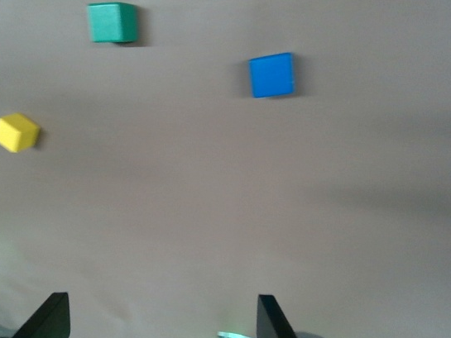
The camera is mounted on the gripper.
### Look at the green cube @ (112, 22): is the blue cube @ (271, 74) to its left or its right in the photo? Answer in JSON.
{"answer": "right"}

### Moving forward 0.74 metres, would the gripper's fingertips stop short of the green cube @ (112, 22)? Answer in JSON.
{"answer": false}

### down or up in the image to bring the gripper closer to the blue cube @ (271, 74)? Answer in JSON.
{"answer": "up"}

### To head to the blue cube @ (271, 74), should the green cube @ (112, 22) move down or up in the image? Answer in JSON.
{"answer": "down"}

